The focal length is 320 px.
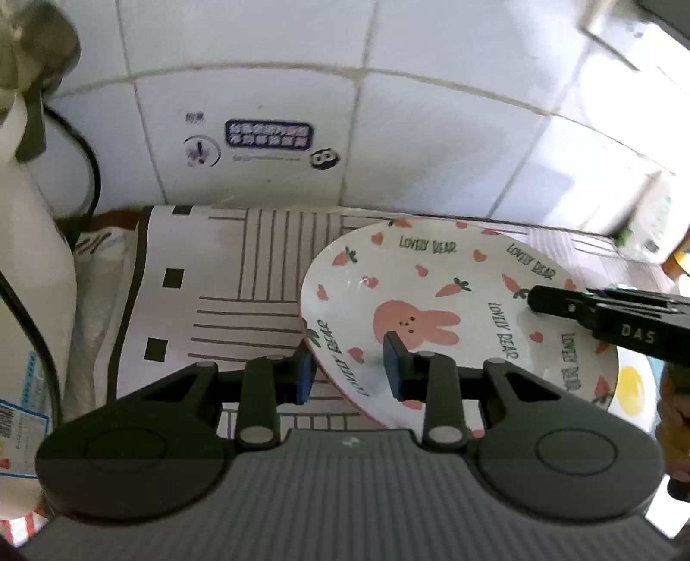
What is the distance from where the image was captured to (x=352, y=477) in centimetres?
4.9

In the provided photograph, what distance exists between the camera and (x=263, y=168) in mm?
251

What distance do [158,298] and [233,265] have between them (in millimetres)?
67

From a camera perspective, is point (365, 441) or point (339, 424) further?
point (339, 424)

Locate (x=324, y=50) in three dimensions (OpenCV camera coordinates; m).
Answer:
(-0.014, -0.146, 0.167)

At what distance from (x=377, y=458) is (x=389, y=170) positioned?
245 mm

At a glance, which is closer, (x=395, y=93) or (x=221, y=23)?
(x=221, y=23)

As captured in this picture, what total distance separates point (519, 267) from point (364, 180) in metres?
0.151

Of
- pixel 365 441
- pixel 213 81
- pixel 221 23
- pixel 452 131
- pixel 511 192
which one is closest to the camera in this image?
pixel 365 441

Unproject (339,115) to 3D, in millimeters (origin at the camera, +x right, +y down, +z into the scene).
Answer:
(-5, -120, 214)

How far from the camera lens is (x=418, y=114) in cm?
21.4

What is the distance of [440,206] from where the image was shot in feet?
0.976

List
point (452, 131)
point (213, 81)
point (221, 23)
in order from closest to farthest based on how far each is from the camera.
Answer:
point (221, 23)
point (213, 81)
point (452, 131)

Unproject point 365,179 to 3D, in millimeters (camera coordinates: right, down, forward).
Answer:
(16, -85, 269)

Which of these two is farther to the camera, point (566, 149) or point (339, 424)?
point (566, 149)

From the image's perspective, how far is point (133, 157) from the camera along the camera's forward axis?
217 millimetres

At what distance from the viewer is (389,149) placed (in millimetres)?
243

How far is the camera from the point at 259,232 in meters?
0.255

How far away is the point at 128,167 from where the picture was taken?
22.4 centimetres

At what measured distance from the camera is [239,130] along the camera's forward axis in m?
0.217

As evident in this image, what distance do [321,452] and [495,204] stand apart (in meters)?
0.311

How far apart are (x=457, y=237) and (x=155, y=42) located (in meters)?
0.268

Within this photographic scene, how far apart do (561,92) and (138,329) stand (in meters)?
0.376
